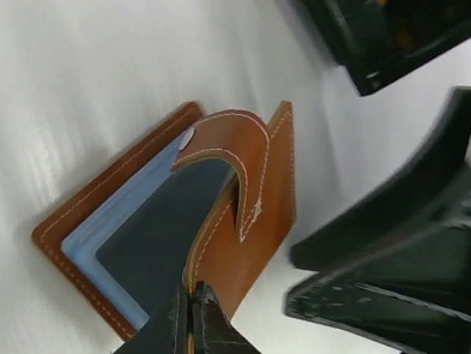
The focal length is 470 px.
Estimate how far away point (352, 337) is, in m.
0.303
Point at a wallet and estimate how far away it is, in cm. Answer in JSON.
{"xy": [192, 207], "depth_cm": 20.9}
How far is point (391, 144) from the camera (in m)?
0.318
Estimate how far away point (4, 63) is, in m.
0.177
